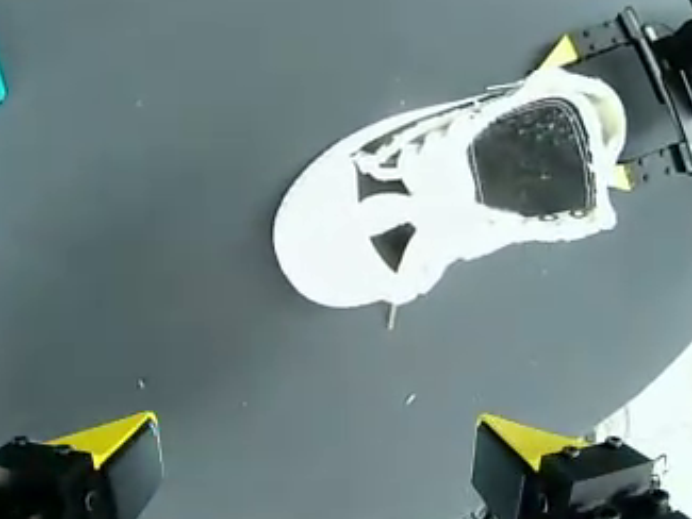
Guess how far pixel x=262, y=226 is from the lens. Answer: roughly 277 mm
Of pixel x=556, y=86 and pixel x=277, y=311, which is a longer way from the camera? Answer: pixel x=277, y=311
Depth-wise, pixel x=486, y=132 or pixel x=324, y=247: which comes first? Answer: pixel x=486, y=132
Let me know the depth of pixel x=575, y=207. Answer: roughly 207 mm
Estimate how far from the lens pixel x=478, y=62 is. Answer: roughly 298 mm
